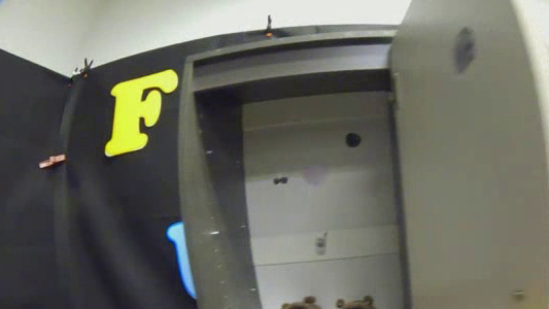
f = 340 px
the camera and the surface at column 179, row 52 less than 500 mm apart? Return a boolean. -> false
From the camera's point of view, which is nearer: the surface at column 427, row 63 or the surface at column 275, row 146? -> surface at column 427, row 63
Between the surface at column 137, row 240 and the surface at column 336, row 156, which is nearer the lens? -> surface at column 336, row 156
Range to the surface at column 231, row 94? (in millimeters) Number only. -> 721
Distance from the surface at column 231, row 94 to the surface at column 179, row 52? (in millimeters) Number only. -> 651
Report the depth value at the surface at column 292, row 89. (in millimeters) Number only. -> 698
